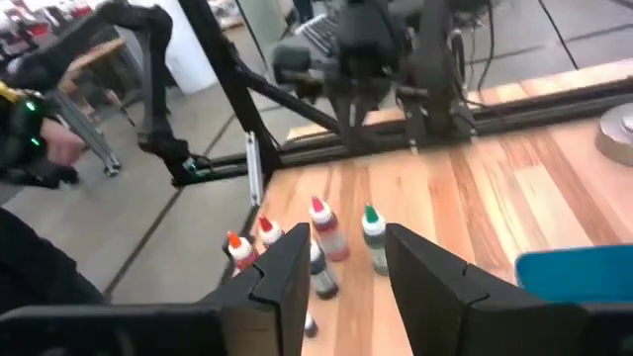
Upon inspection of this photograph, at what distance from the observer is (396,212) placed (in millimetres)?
520

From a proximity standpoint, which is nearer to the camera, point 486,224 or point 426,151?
point 486,224

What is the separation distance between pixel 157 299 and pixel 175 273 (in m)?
0.159

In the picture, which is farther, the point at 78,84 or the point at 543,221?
the point at 78,84

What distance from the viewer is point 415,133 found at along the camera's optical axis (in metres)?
0.624

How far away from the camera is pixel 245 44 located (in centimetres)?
376.2

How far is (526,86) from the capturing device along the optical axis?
0.670 meters

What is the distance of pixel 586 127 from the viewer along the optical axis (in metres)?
0.532

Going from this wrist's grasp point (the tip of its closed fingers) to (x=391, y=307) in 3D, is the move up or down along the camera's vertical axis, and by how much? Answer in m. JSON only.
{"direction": "down", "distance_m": 0.140}

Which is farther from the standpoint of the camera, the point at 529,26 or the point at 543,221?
the point at 529,26

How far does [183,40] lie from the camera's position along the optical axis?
396.0cm

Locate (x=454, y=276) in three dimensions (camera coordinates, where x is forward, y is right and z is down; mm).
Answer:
(68, 29, 21)

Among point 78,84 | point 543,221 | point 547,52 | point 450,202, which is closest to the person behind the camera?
point 543,221

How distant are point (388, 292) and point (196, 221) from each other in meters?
1.958

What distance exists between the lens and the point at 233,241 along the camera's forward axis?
424 millimetres

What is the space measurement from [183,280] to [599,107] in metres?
1.833

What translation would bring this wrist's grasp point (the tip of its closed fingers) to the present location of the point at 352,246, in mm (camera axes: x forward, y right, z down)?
(383, 44, 83)

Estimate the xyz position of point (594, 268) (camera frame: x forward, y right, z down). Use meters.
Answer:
(0.317, 0.278, 0.088)

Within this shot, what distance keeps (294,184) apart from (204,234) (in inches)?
60.22

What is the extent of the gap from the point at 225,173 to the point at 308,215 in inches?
11.44

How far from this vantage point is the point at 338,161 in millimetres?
681

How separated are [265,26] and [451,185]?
3875mm

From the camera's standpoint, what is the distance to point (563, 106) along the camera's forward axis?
57.3 centimetres

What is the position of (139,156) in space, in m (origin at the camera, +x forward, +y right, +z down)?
(3.353, -1.864, -0.248)

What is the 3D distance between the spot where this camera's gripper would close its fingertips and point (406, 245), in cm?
2.7

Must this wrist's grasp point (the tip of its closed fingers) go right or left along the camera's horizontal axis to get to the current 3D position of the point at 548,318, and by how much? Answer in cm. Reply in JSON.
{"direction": "right", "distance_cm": 1.9}

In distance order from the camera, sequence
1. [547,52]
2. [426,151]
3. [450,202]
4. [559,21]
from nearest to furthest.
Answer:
1. [450,202]
2. [426,151]
3. [547,52]
4. [559,21]
